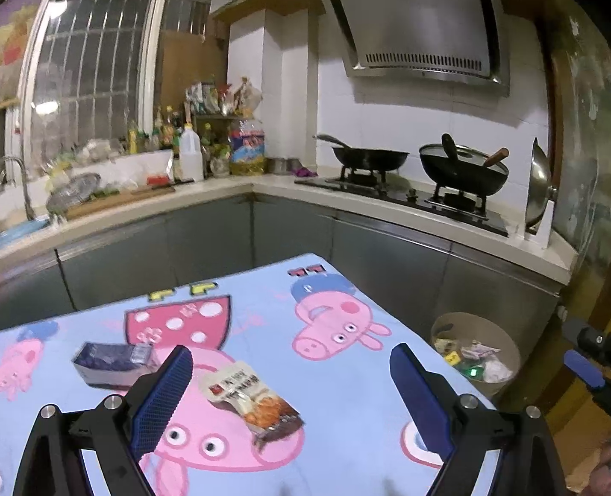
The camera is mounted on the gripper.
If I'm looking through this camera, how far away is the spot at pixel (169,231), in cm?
Around 78.6cm
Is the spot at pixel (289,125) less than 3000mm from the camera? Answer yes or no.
Yes
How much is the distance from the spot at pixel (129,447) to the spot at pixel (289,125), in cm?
Around 150.6cm
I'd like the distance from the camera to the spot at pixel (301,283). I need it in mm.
Around 526mm
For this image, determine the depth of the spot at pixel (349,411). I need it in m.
Around 0.273m
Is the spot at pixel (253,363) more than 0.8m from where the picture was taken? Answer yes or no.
No
